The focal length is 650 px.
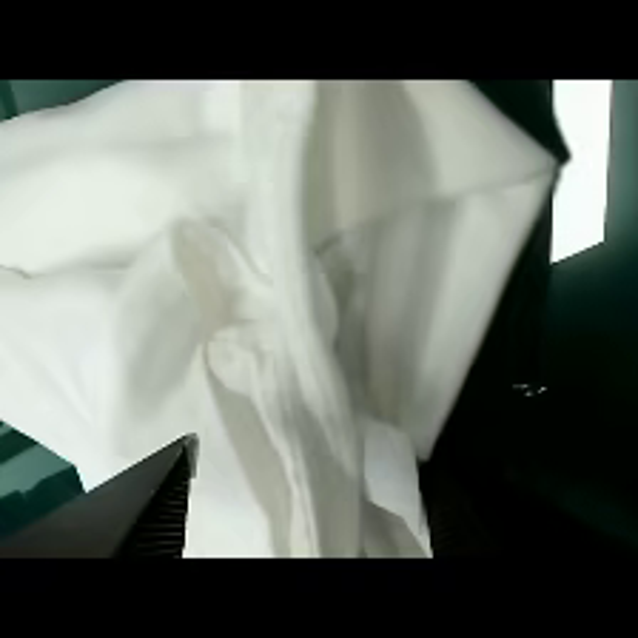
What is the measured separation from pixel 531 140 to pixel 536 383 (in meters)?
0.057

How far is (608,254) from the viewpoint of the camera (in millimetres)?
136

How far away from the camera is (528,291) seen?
0.152m

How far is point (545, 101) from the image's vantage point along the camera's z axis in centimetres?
13.3

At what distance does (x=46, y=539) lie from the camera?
4.33 inches

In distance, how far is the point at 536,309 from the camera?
15.2 centimetres

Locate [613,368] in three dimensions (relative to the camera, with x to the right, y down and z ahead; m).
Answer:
(0.075, 0.003, 0.146)

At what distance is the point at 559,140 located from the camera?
134 millimetres

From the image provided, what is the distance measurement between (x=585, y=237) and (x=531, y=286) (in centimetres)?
1.7

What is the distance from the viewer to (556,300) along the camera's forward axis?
14.8 centimetres

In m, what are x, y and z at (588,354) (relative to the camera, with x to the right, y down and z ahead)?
(0.071, 0.000, 0.148)

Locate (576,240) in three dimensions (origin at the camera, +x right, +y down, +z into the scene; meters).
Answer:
(0.064, -0.024, 0.139)

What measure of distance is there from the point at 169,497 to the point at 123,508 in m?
0.020

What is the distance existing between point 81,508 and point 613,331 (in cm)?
11.7

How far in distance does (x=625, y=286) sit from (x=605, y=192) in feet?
0.066

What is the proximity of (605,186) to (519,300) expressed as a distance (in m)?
0.032

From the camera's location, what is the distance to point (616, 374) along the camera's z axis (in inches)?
5.74

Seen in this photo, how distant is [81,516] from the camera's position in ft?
0.388
